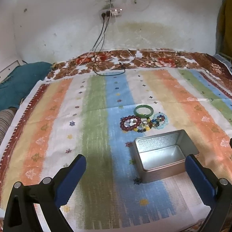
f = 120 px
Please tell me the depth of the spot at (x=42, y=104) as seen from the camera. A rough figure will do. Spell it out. twenty-two inches
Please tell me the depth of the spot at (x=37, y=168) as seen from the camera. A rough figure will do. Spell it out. twelve inches
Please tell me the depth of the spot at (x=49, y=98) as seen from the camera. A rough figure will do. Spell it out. twenty-four inches
